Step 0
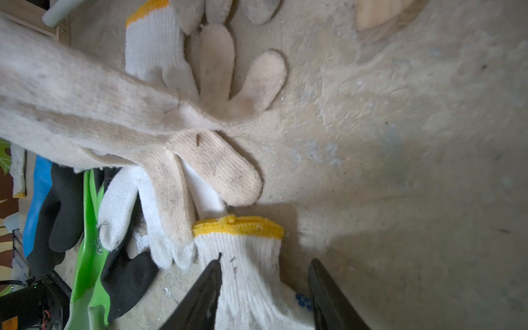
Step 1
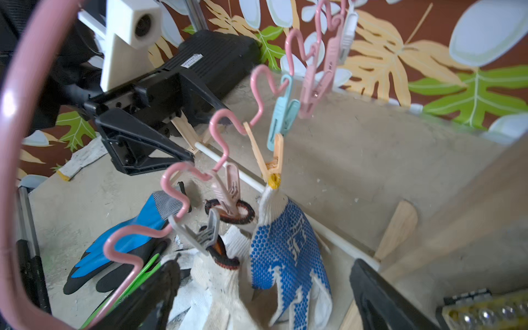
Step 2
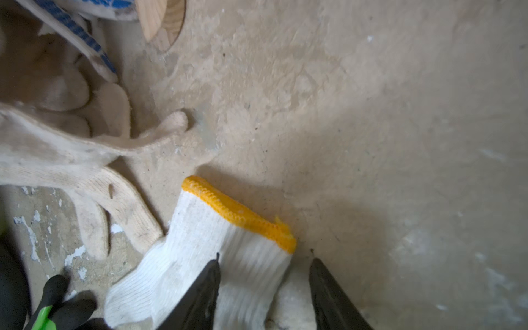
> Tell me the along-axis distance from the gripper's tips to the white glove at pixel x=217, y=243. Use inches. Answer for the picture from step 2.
0.5in
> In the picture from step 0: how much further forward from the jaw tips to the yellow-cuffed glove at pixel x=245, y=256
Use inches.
0.3in
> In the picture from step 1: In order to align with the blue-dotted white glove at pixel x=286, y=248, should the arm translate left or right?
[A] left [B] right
[B] right
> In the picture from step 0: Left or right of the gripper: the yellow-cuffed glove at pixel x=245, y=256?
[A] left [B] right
[A] left
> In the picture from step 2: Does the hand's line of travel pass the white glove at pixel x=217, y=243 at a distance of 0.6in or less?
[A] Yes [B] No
[B] No
